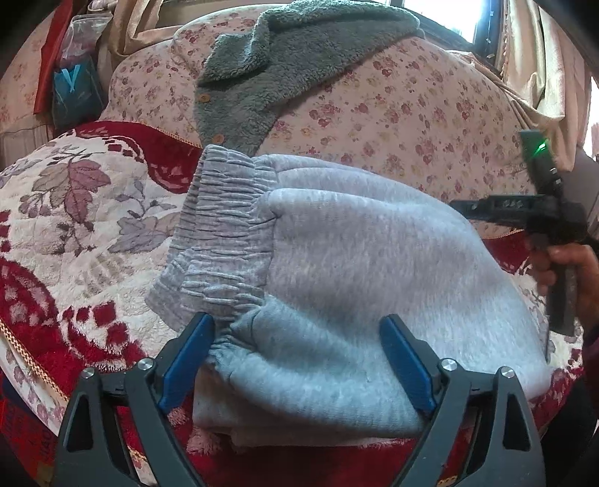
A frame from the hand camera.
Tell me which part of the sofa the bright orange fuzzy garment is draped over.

The fuzzy garment is grey-green, not orange, and it is draped over the sofa's backrest.

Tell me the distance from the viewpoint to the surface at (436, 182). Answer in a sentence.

In this image, the depth of the surface at (436, 182) is roughly 457 mm.

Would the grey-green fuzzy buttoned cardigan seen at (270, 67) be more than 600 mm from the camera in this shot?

No.

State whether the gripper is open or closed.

It is open.

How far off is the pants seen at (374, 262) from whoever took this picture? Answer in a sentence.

Along the camera's viewing axis, the pants seen at (374, 262) is 119 mm out.

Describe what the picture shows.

A gripper with blue pads is at a folded pale grey-blue garment with a gathered waistband on a floral sofa with a red and cream patterned cover, while a hand at the right holds a black device and a grey-green fuzzy garment hangs over the backrest.

